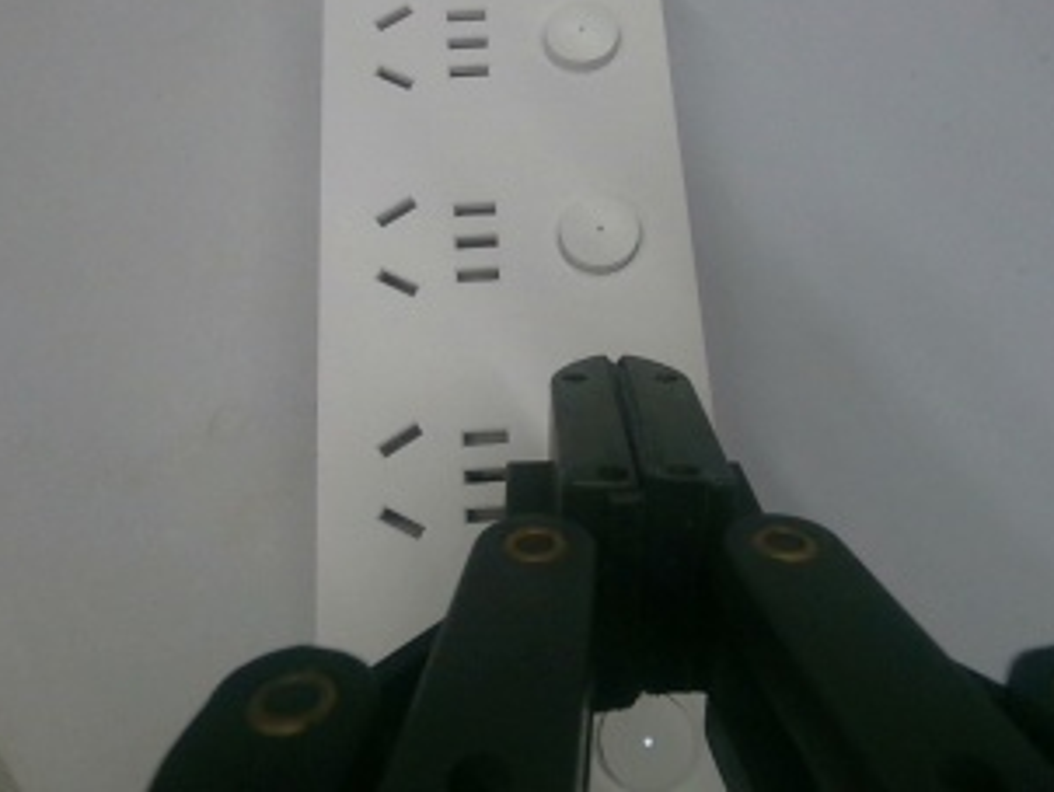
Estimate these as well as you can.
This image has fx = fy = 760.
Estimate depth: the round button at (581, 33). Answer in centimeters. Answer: 14.4 centimeters, roughly.
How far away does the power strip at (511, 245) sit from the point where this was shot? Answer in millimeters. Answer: 134 millimeters or so.
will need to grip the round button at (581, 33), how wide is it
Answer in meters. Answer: Looks like 0.014 meters.
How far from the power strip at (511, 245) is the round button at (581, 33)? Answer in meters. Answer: 0.045 meters
